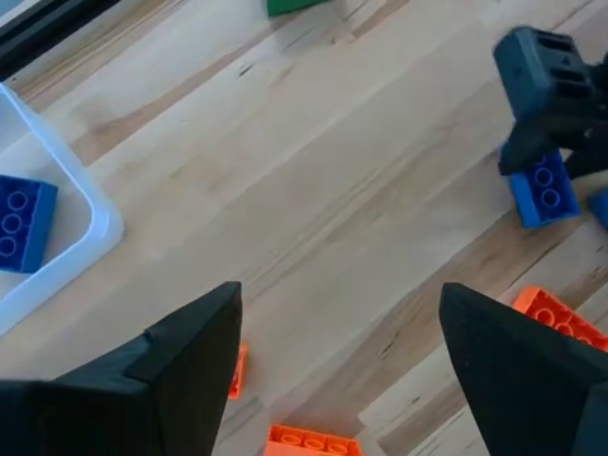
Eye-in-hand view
1. Current distance from fingertips to the blue block located at 23,200? Tell me briefly.
About 0.28 meters from the blue block located at 23,200.
2. How far forward is the orange block located at 538,304, measured from the fingertips along where the gripper points? Tell me briefly.
Still 0.15 meters.
3. What planar nudge makes the fingers point straight at the orange block located at 538,304? Answer in a sentence.
Go 0.15 meters to the right and 0.09 meters down.
